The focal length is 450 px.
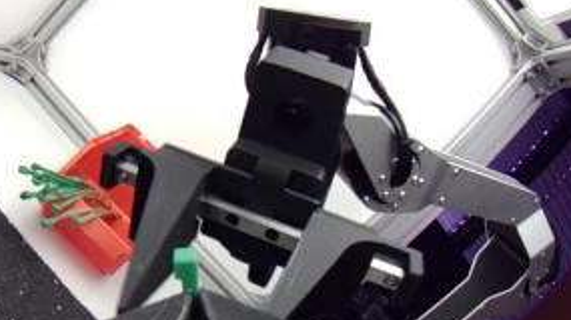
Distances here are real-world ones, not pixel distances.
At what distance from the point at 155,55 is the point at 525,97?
713 millimetres

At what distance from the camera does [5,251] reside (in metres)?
0.394

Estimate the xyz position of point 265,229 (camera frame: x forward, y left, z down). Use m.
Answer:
(0.206, 0.009, 0.031)

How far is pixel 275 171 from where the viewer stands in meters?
0.208

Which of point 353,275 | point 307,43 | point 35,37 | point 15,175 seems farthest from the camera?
point 35,37

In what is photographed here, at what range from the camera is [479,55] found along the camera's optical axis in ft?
2.677

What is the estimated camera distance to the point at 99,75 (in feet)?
2.658

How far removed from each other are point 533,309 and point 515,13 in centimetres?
189.0

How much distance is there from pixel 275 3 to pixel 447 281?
63.18 inches

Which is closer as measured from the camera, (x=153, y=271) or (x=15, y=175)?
(x=153, y=271)

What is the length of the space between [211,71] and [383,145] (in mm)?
592

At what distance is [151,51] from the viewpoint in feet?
2.651

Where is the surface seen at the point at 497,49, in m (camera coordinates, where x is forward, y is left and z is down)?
(0.814, -0.428, -0.217)

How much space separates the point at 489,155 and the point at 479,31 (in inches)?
9.34

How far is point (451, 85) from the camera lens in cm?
82.1

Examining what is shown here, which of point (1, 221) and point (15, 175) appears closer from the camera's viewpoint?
point (1, 221)

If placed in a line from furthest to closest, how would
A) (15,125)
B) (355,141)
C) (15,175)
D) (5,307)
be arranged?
1. (15,125)
2. (15,175)
3. (5,307)
4. (355,141)

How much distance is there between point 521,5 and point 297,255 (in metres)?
0.851

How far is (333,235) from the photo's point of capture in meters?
0.182

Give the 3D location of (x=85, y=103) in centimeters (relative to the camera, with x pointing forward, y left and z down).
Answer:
(81.5, 38.5, -11.5)

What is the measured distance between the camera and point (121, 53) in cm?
80.7

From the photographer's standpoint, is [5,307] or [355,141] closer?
[355,141]

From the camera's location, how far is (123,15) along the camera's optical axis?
2.625ft
